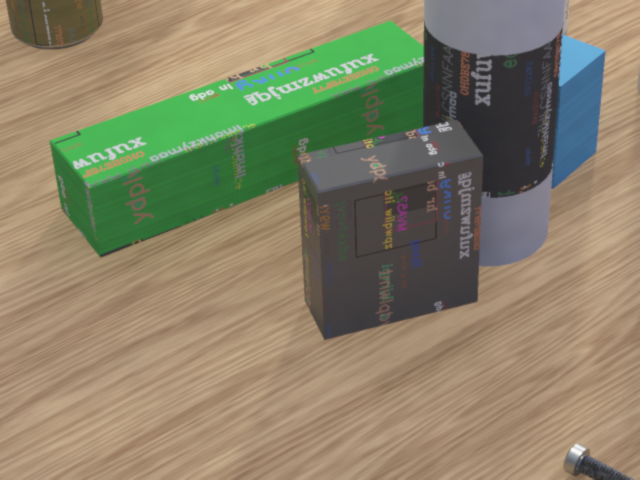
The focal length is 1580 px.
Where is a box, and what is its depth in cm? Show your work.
Position in the image: (234, 136)
Edges: (225, 78), (265, 193)
Size in the image = √((265 − 225)² + (193 − 78)²) = 122 px
True size ≈ 6.1 cm
Depth = focal length × true size / size in the image = 1580 × 6.1 / 122 = 79.0 cm
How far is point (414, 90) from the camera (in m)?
0.796
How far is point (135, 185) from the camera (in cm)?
73.3
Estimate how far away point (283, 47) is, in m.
0.887
